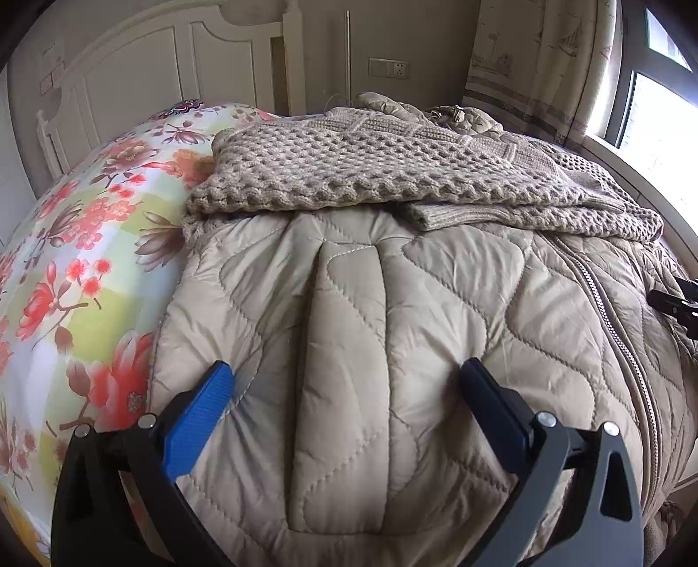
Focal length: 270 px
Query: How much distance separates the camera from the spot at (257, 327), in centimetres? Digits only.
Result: 10.3
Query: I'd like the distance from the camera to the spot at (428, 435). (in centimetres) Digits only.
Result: 8.1
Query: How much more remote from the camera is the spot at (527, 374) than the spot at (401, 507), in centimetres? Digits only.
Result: 2.7
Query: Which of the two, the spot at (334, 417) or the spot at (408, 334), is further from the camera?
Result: spot at (408, 334)
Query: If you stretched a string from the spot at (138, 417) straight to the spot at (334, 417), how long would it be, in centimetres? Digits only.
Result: 10.6
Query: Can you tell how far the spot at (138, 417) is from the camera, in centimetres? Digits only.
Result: 9.5
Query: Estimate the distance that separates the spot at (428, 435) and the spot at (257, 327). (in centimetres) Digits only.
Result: 7.6
